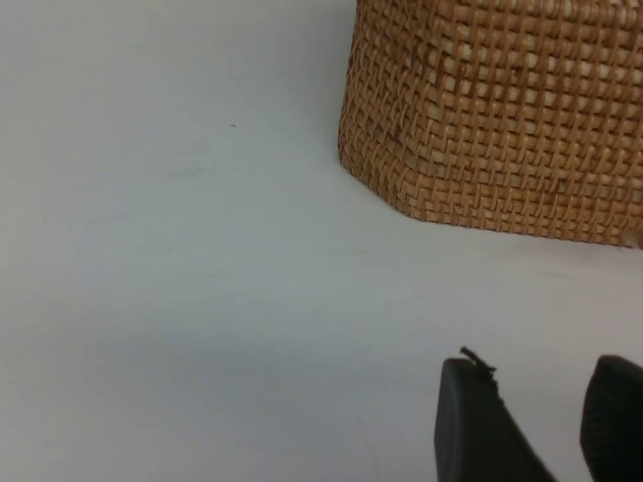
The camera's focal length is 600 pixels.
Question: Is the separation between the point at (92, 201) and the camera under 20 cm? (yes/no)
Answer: No.

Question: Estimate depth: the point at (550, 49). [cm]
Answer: About 24.3 cm.

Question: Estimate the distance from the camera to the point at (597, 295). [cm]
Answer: About 27.9 cm.

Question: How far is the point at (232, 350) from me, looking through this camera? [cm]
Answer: About 23.5 cm.

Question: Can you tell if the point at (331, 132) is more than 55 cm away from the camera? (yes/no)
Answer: No.

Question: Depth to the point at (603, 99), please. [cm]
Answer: About 25.3 cm.

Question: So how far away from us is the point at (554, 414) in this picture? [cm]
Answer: About 23.2 cm.

